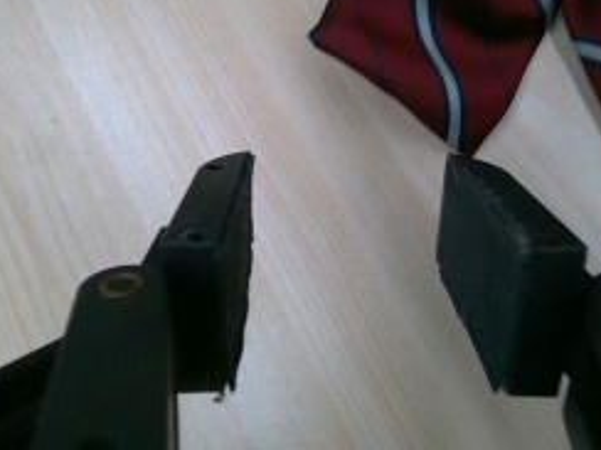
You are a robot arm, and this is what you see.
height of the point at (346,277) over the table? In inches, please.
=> 0.0 inches
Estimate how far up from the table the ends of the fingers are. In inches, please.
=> 2.2 inches
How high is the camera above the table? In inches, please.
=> 6.6 inches
